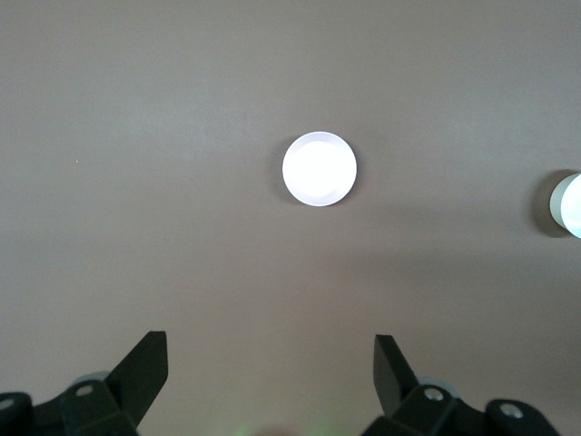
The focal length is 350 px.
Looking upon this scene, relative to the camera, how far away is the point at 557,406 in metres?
0.651

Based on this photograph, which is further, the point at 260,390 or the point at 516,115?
the point at 260,390

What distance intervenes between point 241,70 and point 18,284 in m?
0.581

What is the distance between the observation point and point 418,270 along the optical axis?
2.061 feet

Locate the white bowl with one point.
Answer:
(569,205)

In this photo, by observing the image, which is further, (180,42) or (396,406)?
(180,42)

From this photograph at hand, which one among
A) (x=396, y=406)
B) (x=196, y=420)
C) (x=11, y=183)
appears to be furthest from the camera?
(x=196, y=420)

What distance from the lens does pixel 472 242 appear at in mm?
617

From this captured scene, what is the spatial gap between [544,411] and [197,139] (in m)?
0.793

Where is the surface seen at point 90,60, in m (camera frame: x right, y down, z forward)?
(-0.347, -0.276, 0.597)

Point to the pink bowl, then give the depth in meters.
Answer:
(319,169), 0.610 meters

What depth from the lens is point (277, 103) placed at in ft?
1.958

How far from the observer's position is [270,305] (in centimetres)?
65.1

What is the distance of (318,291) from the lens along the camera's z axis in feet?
2.109

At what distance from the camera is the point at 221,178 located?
2.033 ft

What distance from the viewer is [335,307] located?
64.6cm

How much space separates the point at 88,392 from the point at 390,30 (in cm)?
63.1

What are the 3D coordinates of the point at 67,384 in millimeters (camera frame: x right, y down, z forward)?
(-449, 324, 694)

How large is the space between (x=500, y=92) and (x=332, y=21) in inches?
11.87
